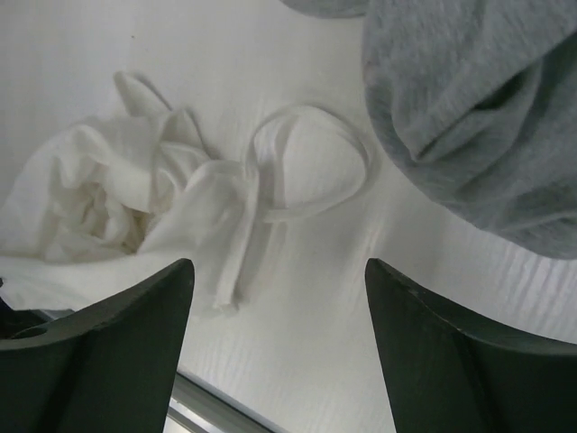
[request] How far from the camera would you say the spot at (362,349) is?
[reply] 0.202 metres
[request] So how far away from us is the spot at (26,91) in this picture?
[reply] 0.292 metres
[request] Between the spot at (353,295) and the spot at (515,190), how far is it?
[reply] 0.097 metres
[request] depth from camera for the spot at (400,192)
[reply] 0.181 metres
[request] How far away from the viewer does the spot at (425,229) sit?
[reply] 0.179 metres
